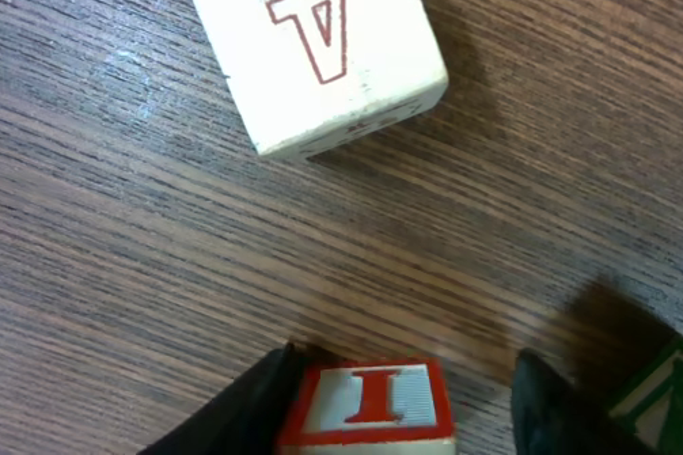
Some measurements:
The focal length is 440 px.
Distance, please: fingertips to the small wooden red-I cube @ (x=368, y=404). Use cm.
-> 1.4 cm
